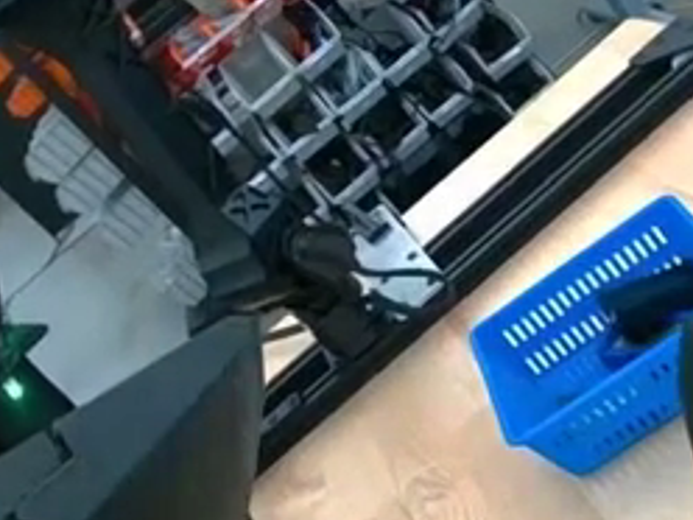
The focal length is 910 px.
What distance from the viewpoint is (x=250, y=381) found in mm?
96

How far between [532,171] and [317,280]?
207 millimetres

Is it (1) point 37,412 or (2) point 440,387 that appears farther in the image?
(2) point 440,387

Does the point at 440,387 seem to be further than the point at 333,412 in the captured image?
No

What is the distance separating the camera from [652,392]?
480mm

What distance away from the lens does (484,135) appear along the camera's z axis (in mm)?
2397

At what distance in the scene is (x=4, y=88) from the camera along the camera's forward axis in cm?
264.5

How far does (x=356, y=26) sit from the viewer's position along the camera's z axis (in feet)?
7.526

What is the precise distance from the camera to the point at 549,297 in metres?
0.568

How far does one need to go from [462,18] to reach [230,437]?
2283 millimetres

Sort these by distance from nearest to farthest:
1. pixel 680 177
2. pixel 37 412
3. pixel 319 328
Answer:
pixel 37 412 < pixel 680 177 < pixel 319 328

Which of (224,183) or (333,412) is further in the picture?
(333,412)

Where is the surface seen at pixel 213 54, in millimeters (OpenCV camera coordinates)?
(-331, -519, 2259)

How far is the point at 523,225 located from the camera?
2.316 feet

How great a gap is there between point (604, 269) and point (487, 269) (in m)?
0.160

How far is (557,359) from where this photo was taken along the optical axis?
580 mm

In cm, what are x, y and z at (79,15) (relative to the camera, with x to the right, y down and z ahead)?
(-17.6, -16.2, 59.4)

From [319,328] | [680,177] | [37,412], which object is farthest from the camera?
[319,328]

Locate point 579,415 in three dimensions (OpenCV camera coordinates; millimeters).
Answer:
(123, 81, 477)

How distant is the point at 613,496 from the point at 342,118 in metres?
1.854

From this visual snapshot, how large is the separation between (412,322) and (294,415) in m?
0.117

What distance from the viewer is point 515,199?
2.403 ft

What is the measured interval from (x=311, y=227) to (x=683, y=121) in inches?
11.77
